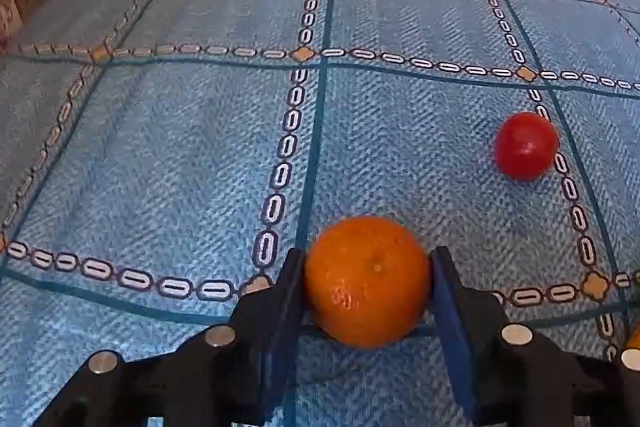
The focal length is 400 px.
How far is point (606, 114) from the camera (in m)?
0.207
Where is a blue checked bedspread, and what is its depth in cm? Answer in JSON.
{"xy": [217, 91], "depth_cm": 18.4}
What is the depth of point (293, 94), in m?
0.188
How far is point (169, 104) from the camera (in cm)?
17.6
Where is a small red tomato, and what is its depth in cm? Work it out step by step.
Position in the image: (527, 141)
Edge pixels: (514, 179), (537, 115)
Size in the image = √((537 - 514)² + (179 - 115)²) = 68 px
True size ≈ 2.9 cm
Depth = focal length × true size / size in the image = 400 × 2.9 / 68 = 17.1 cm
